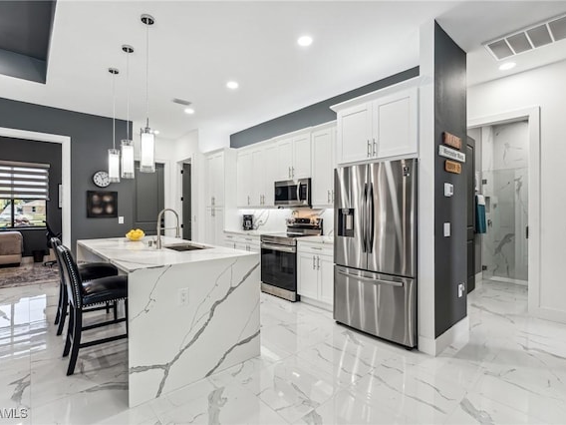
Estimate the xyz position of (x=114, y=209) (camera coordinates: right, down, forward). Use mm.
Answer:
(-3030, -63, 5611)

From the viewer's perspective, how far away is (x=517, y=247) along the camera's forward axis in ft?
18.4

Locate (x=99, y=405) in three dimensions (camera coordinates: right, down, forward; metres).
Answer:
(-1.17, 1.22, 1.98)

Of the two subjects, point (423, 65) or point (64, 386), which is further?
point (423, 65)

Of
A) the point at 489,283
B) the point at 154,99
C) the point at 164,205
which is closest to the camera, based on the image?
the point at 154,99

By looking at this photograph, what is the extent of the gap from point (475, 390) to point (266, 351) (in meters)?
1.58

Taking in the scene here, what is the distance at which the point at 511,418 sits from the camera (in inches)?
75.7

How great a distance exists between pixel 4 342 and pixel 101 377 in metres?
1.35

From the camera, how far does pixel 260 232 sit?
5115 mm

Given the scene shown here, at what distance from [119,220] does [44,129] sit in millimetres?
1836

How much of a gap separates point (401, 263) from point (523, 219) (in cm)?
404

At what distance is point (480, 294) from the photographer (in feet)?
15.7

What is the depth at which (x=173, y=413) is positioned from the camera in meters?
1.92

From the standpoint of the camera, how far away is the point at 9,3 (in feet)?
9.63

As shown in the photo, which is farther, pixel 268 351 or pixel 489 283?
pixel 489 283

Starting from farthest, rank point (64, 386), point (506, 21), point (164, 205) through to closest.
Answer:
point (164, 205) > point (506, 21) > point (64, 386)

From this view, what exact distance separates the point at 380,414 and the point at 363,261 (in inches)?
56.1

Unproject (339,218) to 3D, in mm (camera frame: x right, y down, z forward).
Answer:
(599, 69, 3383)

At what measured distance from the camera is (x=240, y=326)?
256 centimetres

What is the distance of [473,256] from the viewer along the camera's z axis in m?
5.00

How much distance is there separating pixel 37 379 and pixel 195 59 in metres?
3.19

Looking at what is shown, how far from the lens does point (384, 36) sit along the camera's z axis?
298 cm

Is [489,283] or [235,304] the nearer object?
[235,304]
